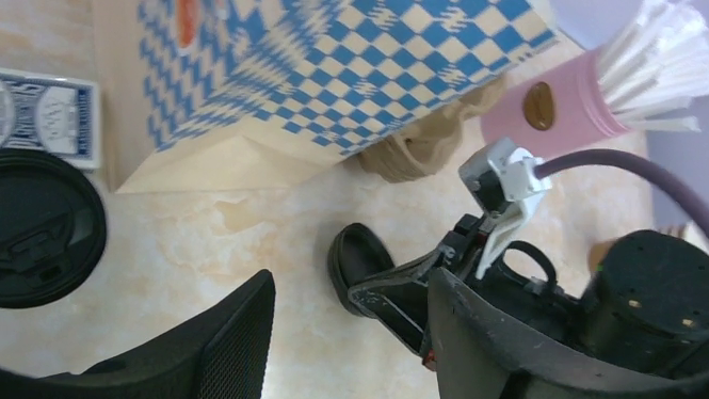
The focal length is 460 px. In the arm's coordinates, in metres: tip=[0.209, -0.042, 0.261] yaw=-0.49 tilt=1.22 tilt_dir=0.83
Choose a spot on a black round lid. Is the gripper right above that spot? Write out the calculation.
Black round lid: at (9, 213)
Spot straight below the gripper: (166, 318)
Offset right in the picture ~ -0.107 m
Offset up in the picture ~ 0.055 m
Picture right, in the arm's axes = (cos(yaw), sin(yaw)) = (cos(-0.49), sin(-0.49)) = (0.882, -0.471)
Picture up, in the arm's axes = (-sin(yaw), cos(yaw)) = (0.471, 0.882)
Move = offset right * picture right + offset up * picture up = -0.107 * (0.882, -0.471) + 0.055 * (0.471, 0.882) = (-0.068, 0.099) m
Target = tip + move = (0.209, -0.042) + (-0.068, 0.099) = (0.141, 0.057) m
Distance to move = sqrt((-0.068)**2 + 0.099**2) = 0.120 m
Lined up (within 0.02 m)? 0.120 >= 0.02, so no
